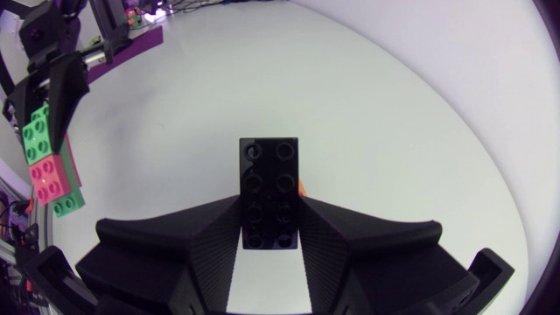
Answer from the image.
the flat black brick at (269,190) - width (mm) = 31
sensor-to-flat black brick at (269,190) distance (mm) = 103
